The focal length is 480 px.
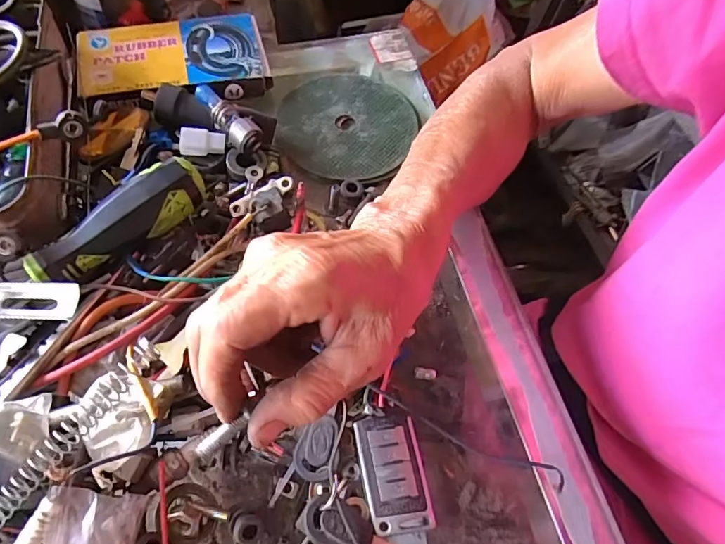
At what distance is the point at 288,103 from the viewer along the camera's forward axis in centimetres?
37.3

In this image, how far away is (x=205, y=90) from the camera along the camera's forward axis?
323 millimetres

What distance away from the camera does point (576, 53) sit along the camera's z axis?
316 mm

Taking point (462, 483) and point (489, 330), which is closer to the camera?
point (462, 483)

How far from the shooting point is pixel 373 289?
198mm

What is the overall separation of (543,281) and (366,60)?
92.8cm

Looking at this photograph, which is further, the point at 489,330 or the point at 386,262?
the point at 489,330

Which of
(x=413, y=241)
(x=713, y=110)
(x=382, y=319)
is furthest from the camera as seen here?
(x=713, y=110)

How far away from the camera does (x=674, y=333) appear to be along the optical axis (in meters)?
0.266

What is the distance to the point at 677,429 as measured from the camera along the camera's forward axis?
0.278m

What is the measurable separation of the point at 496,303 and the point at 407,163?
0.345 ft

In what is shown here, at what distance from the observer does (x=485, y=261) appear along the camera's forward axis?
33.5 centimetres

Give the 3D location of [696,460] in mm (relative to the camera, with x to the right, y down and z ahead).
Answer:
(170, 100, 272)

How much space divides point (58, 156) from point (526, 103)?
31.0cm

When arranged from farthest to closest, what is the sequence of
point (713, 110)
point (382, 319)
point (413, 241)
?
point (713, 110), point (413, 241), point (382, 319)

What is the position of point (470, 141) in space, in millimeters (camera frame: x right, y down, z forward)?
(61, -76, 305)

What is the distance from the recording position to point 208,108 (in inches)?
12.69

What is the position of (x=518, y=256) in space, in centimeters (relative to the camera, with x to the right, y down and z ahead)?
(38.3, -3.3, 129.7)

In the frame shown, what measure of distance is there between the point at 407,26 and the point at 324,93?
89.4 cm

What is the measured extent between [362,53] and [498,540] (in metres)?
0.369

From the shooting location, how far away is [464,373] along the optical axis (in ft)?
0.950

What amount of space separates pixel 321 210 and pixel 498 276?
125 mm
